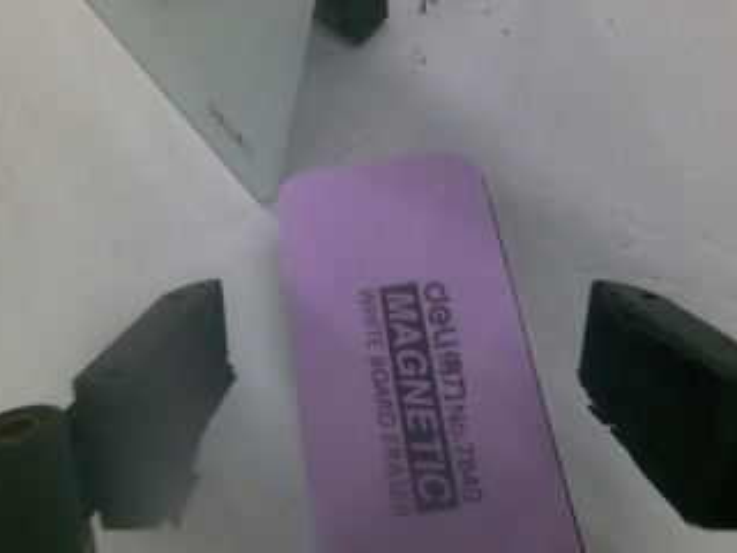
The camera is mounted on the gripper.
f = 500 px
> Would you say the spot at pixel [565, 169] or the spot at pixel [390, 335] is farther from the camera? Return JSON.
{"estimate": "spot at pixel [565, 169]"}
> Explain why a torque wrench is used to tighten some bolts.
It lets you tighten a bolt to a set torque, so it is neither too loose nor too tight.
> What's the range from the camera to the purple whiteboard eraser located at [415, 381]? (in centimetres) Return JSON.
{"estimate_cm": 10.4}
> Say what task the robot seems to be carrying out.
The gripper seems to be lining up to pick up a purple whiteboard eraser.
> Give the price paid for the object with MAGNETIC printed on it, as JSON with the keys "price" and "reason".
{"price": null, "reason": "The photo doesn't show what was paid for it."}
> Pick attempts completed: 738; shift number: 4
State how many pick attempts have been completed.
738 pick attempts
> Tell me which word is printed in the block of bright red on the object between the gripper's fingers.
The block isn't bright red but dark, and the word on it is MAGNETIC.
